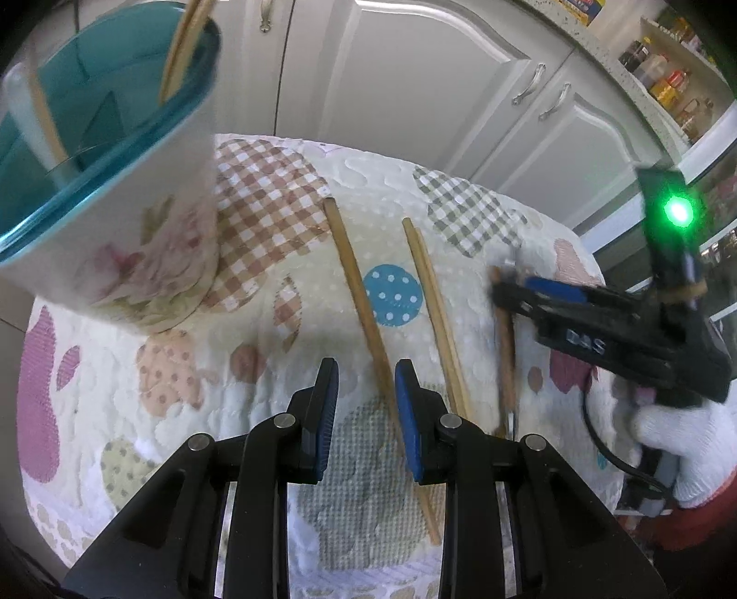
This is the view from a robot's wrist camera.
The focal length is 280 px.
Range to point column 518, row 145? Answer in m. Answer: Approximately 0.472 m.
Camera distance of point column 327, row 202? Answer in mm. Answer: About 190 mm.
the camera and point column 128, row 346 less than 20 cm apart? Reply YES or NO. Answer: YES.
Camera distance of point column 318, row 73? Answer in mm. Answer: The depth is 356 mm.
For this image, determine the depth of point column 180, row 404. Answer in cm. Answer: I'd estimate 12.0 cm.
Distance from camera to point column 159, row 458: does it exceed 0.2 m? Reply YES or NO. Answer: NO.
